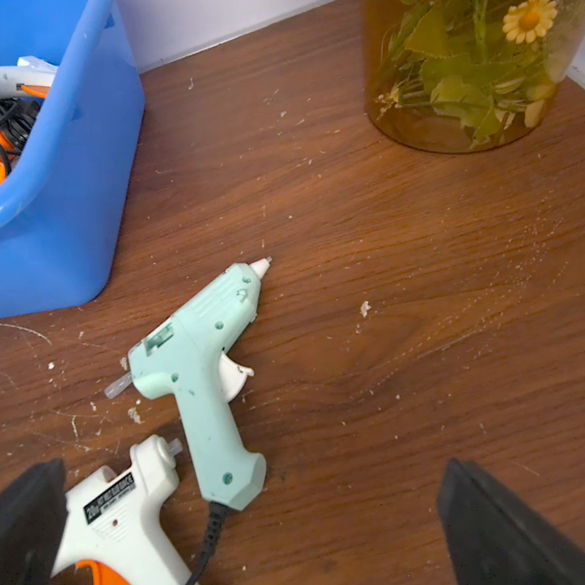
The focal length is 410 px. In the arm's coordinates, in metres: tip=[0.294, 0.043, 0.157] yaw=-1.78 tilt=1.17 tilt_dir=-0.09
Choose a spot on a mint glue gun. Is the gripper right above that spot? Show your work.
Mint glue gun: at (197, 368)
Where the gripper would land: (323, 556)
Gap right in the image ≈ -0.061 m
Gap up in the image ≈ 0.083 m
Image right, in the arm's axes = (cos(yaw), sin(yaw)) = (cos(-1.78), sin(-1.78)) = (-0.208, -0.978)
Image up, in the arm's axes = (-sin(yaw), cos(yaw)) = (0.978, -0.208)
Move = gap right × image right + gap up × image up = -0.061 × (-0.208, -0.978) + 0.083 × (0.978, -0.208) = (0.094, 0.042) m
Goal = tip + move = (0.294, 0.043) + (0.094, 0.042) = (0.388, 0.085) m
Length of the move = √(0.094² + 0.042²) = 0.103 m
Lined up (within 0.02 m)? 0.103 ≥ 0.02, so no
